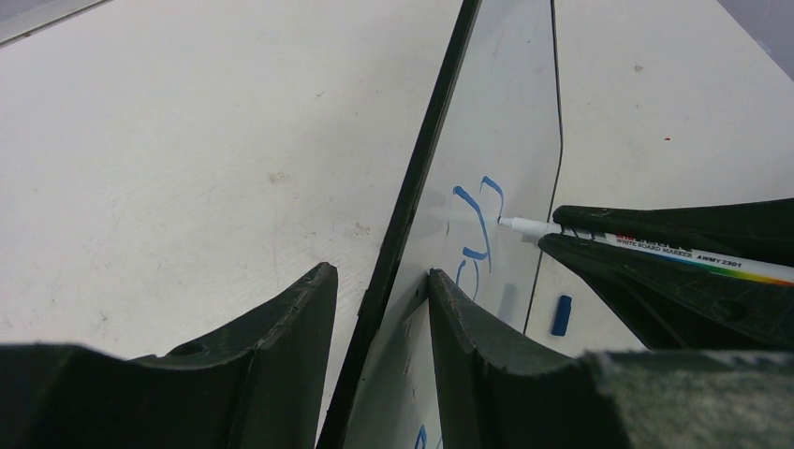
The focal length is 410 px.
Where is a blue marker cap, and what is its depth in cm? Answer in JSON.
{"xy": [564, 304], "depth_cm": 40.8}
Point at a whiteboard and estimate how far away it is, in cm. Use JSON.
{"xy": [494, 166], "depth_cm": 20.8}
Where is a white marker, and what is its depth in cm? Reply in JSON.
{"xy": [734, 267], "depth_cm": 15.4}
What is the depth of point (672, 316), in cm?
17.5
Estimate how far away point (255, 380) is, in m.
0.066
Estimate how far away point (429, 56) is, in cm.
46.2
